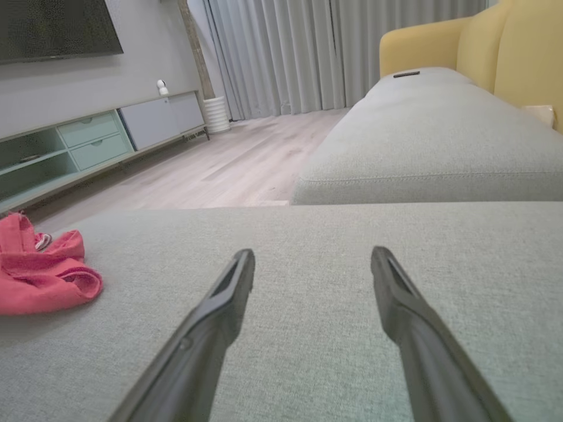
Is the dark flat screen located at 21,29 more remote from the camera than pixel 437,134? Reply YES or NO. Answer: YES
